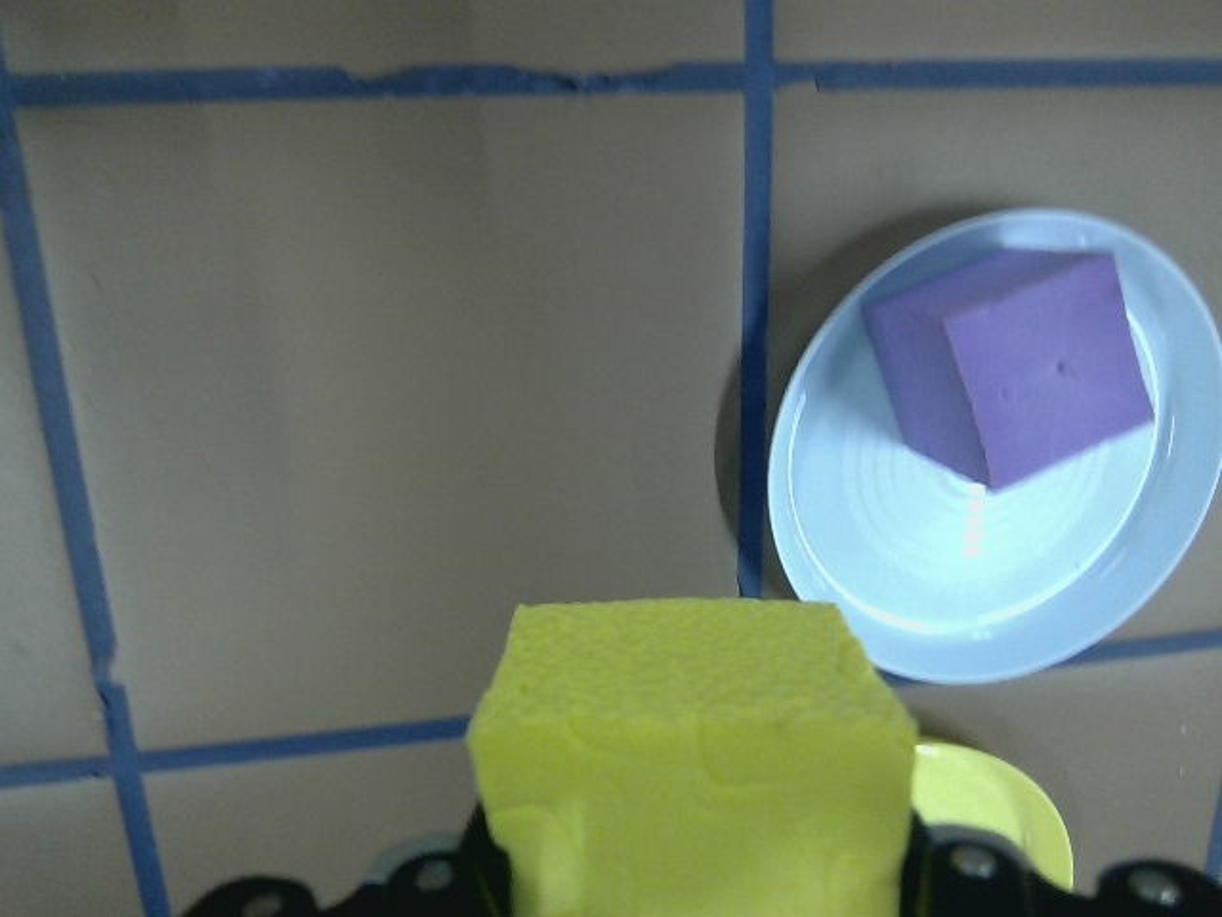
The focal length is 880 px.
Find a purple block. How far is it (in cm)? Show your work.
Pixel: (1007, 358)
Opposite edges: (979, 261), (1047, 468)
Apparent size = sqrt((1047 - 979)**2 + (468 - 261)**2) = 218 px
Physical size ~ 7.6 cm
Depth = focal length * physical size / apparent size = 880 * 7.6 / 218 = 30.7 cm
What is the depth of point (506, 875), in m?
0.119
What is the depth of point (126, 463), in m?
0.312
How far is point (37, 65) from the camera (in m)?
0.272
